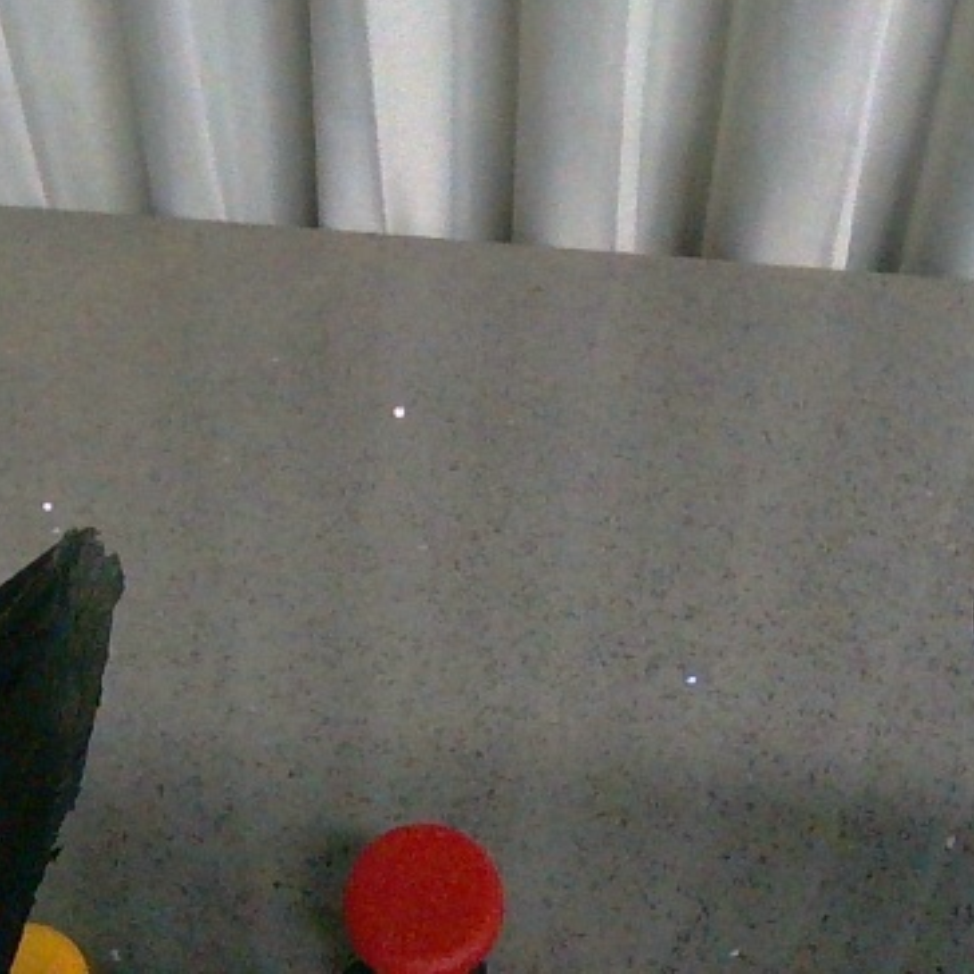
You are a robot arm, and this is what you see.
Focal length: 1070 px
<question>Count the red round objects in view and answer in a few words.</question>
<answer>Just one</answer>
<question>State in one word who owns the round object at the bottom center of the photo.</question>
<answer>Unknown</answer>
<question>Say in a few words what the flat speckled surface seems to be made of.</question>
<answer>Speckled stone or composite</answer>
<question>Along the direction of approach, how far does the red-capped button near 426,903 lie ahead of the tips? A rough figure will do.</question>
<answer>Along the tool axis, the red-capped button near 426,903 sits beyond the tool tip by 3 in.</answer>
